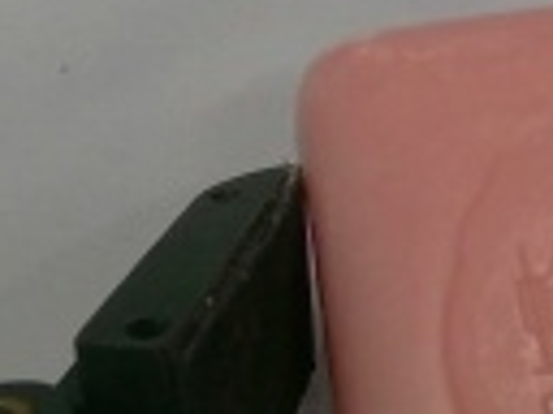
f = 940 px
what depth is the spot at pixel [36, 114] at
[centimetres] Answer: around 13.1 cm
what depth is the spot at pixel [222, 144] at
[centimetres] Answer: around 12.5 cm
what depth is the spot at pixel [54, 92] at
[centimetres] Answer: around 13.2 cm
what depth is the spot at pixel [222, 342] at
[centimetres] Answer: around 7.3 cm
